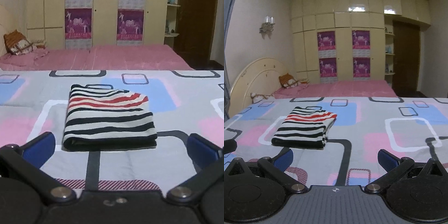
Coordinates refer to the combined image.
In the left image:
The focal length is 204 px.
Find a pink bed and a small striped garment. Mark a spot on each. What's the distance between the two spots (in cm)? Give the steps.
Pink bed: pixel (116, 58), depth ≈ 195.4 cm
Small striped garment: pixel (109, 119), depth ≈ 49.4 cm
Gap in the image plane ≈ 36.4 cm
Depth gap = 195.4 - 49.4 = 146.0 cm
Distance = sqrt(gap in the image plane^2 + depth gap^2) = sqrt(36.4^2 + 146.0^2) = 150.5 cm
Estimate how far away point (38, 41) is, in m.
2.72
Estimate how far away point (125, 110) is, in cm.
53.7
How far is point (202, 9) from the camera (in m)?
3.42
